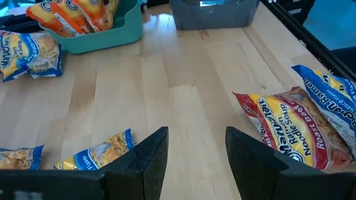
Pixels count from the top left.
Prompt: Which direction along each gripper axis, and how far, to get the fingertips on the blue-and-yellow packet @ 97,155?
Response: For the tool tip to get to the blue-and-yellow packet @ 97,155, move it 119 mm left, 93 mm down and 101 mm forward.

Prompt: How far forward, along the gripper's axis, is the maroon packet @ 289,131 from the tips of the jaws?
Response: The axial distance from the jaws to the maroon packet @ 289,131 is 97 mm.

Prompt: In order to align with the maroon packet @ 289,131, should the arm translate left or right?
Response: In the photo, the maroon packet @ 289,131 is found to the right of the gripper.

